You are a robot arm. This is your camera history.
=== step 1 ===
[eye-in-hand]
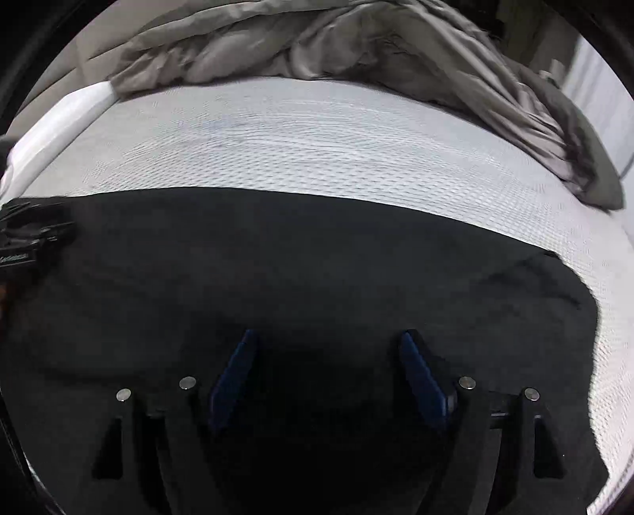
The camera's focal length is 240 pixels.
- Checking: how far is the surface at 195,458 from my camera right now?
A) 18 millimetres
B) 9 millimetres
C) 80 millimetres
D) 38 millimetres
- D)
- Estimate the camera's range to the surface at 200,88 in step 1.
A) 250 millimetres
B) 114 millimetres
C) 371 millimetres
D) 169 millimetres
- C)
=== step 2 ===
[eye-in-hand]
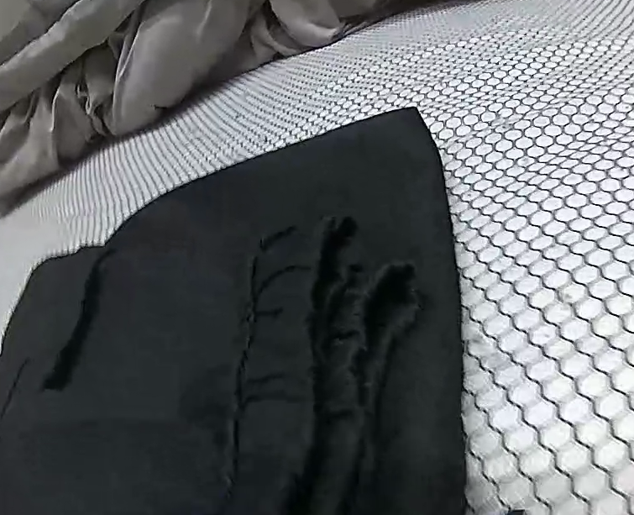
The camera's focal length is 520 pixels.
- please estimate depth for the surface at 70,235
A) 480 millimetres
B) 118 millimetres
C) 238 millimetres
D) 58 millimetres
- A)
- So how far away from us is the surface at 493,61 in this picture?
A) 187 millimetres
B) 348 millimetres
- B)
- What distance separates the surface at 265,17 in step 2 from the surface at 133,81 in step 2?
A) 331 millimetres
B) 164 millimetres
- B)
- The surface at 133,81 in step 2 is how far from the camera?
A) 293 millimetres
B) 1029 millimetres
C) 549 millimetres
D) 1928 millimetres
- C)
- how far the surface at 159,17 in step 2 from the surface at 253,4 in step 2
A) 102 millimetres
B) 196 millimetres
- A)
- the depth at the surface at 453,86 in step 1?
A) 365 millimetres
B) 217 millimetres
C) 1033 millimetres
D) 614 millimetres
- A)
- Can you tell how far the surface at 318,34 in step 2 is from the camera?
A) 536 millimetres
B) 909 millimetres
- A)
